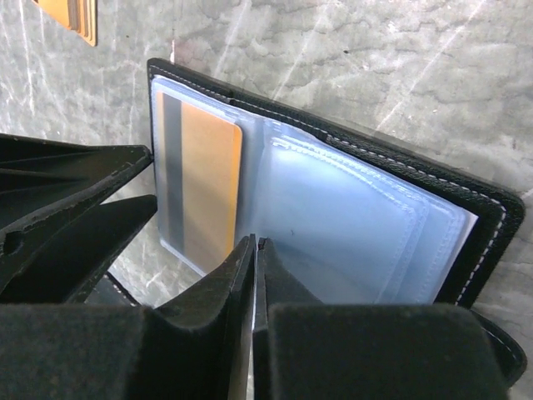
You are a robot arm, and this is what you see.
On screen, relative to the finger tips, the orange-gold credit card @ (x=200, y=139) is higher.
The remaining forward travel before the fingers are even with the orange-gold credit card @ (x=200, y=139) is 4 centimetres.
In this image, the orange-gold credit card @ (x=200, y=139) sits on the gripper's left.
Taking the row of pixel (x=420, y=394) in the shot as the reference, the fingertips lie above it.
